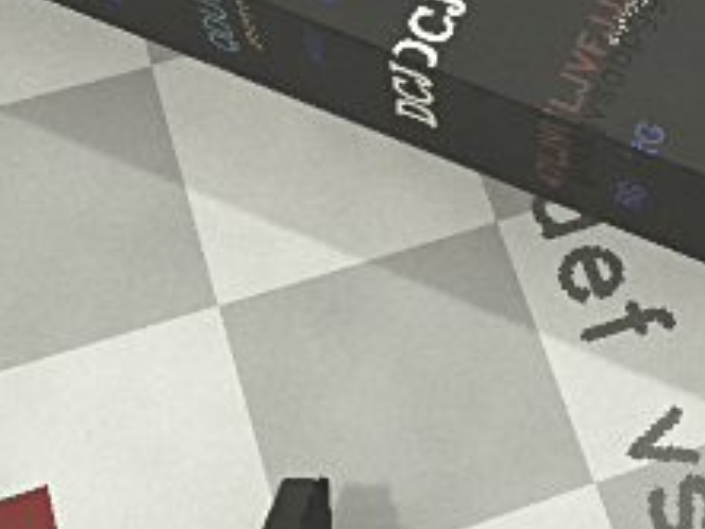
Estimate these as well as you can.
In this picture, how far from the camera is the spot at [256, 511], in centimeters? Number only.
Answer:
18.0
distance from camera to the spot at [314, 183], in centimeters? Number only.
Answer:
20.0
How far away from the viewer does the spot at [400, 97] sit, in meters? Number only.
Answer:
0.187
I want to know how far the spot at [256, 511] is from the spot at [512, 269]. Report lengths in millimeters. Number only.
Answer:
54
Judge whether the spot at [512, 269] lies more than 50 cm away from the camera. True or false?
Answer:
false
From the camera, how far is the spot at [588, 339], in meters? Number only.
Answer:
0.184
